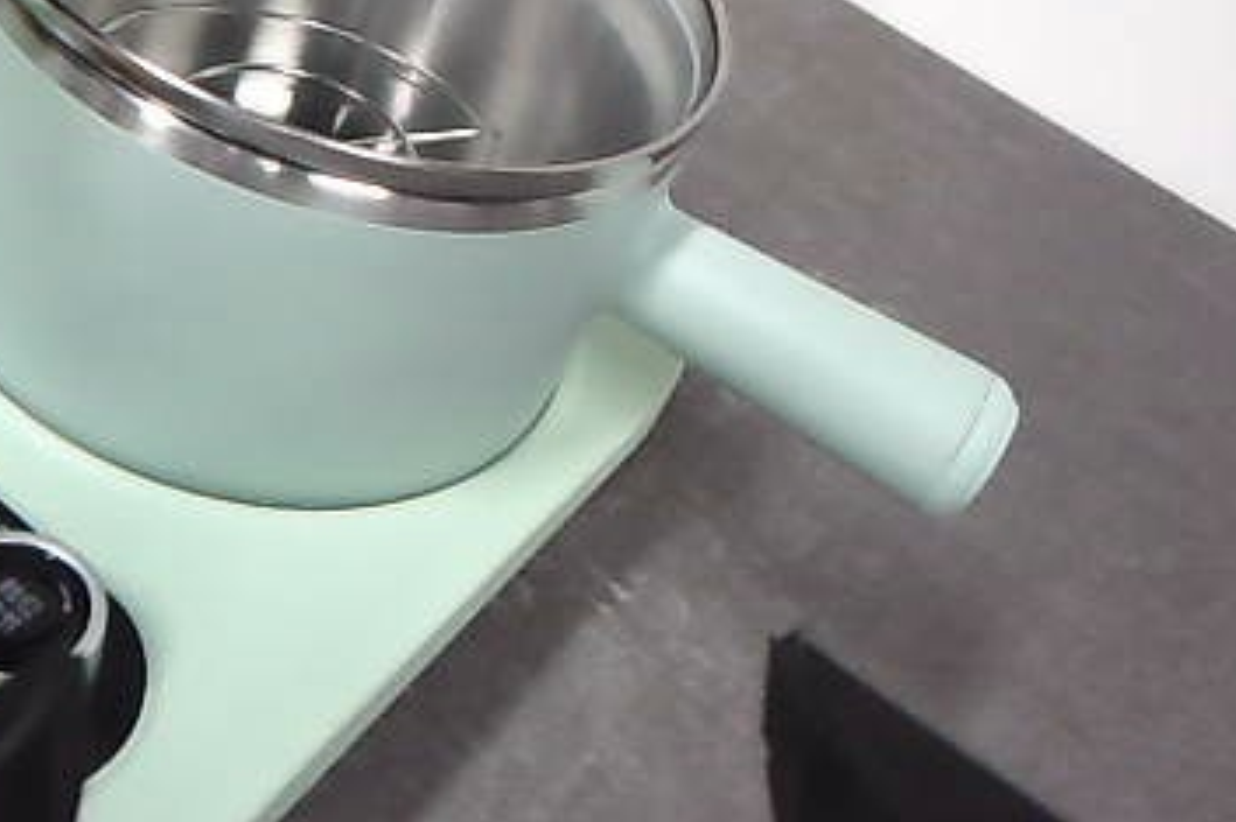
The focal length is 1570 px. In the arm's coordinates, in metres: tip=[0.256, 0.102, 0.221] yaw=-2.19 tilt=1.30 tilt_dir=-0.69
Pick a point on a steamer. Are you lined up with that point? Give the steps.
Steamer: pixel (295, 183)
Where the gripper would land if lowered vertically: below the picture
Error right in the picture ≈ -0.009 m
Error up in the picture ≈ 0.146 m
Picture right, in the arm's axes = (cos(yaw), sin(yaw)) = (cos(-2.19), sin(-2.19)) = (-0.580, -0.814)
Picture up, in the arm's axes = (-sin(yaw), cos(yaw)) = (0.814, -0.580)
Move = error right × picture right + error up × picture up = -0.009 × (-0.580, -0.814) + 0.146 × (0.814, -0.580) = (0.124, -0.077) m
Target = tip + move = (0.256, 0.102) + (0.124, -0.077) = (0.380, 0.025) m
Length of the move = √(0.124² + (-0.077)²) = 0.146 m
Lined up (within 0.02 m)? 0.146 ≥ 0.02, so no
